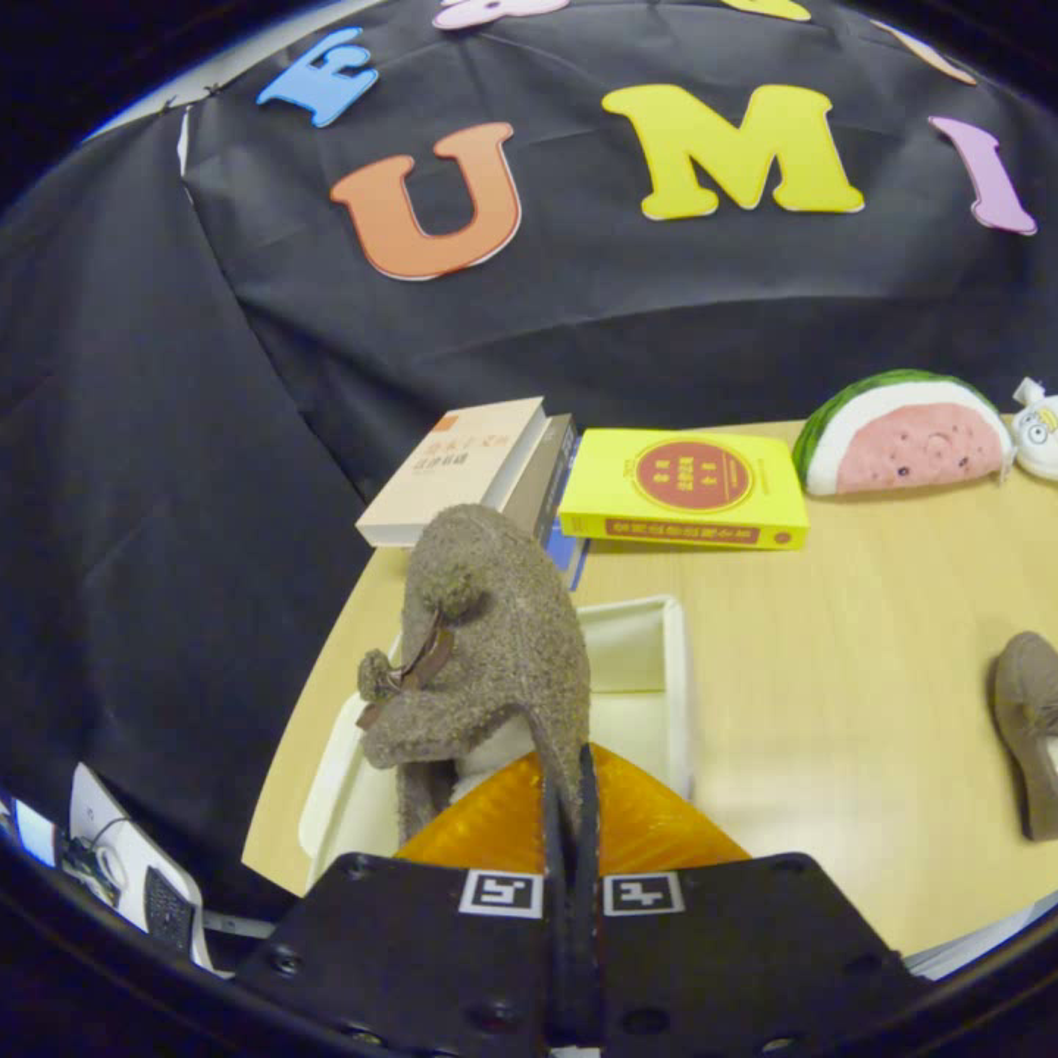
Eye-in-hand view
> Which way would a fan aimed from the watermelon-slice plush at (x=902, y=434) at the tan-covered book at (x=451, y=470) push the air, right or left as seen by the camera?
Left
> If I want a cropped picture showing the yellow book at (x=686, y=490) without the tan-covered book at (x=451, y=470), should I cut from the left or right side?
Left
